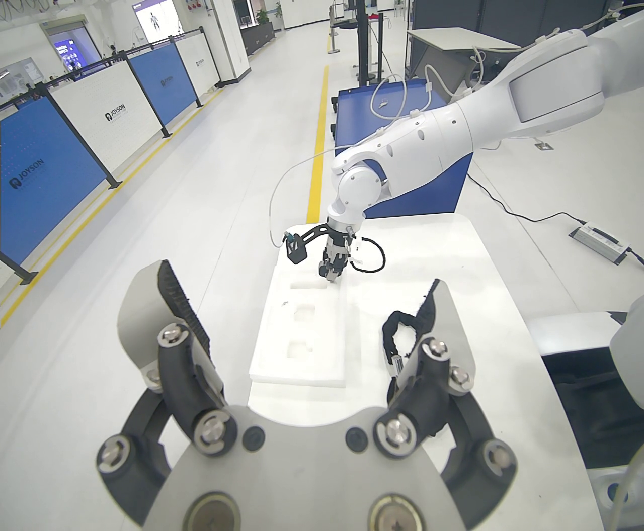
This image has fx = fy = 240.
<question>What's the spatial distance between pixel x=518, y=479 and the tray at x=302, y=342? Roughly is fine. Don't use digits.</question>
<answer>Four hundred thirty-five millimetres.</answer>
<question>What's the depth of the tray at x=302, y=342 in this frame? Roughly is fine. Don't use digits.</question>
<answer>Five hundred thirty-three millimetres.</answer>
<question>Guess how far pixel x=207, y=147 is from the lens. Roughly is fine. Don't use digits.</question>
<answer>Three thousand ninety millimetres.</answer>
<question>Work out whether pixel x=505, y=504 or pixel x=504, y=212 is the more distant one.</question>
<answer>Pixel x=504, y=212.</answer>
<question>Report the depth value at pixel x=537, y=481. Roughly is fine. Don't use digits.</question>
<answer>Three hundred thirty-five millimetres.</answer>
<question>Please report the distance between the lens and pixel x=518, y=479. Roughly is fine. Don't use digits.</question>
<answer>Three hundred forty-three millimetres.</answer>
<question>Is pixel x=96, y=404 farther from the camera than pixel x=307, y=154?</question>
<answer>No.</answer>
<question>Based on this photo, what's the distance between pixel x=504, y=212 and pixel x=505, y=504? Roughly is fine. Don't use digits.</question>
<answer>One thousand seven hundred twenty-three millimetres.</answer>
